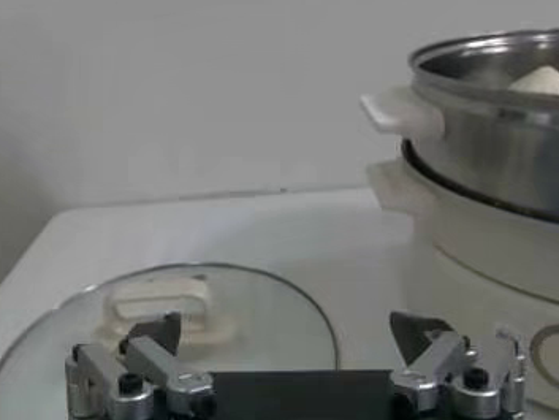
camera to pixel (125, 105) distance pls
Approximately 680 mm.
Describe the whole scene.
A white table stands against a plain pale wall, with a round transparent lid lying on the left and a cream-coloured pot topped by a metal steamer section on the right. Something white is partly visible inside the metal section. The two metal and black jaws of a gripper reach in from the bottom edge.
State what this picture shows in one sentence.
A gripper faces a white table holding a clear lid with a pale handle and a pot with a metal steamer section on top.
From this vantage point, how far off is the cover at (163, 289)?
Approximately 417 mm.
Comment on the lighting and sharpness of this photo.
The lighting is dim and even, and the image is slightly soft.
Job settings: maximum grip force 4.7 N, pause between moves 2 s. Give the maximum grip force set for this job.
The maximum grip force is 4.7 N.
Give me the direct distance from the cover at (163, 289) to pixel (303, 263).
Approximately 194 mm.
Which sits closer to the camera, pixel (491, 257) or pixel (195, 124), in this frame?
Pixel (491, 257).
